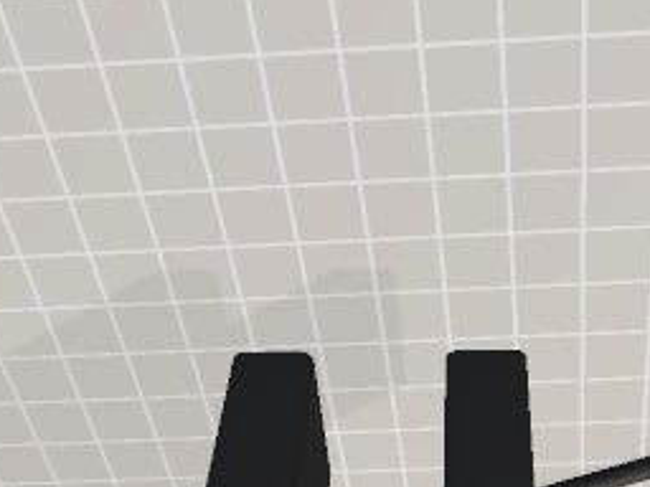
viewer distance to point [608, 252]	13.6 cm
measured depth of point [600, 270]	13.8 cm
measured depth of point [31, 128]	13.3 cm
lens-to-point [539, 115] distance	12.4 cm
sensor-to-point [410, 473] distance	16.7 cm
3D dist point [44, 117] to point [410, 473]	7.6 cm
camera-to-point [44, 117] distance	13.2 cm
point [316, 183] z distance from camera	13.4 cm
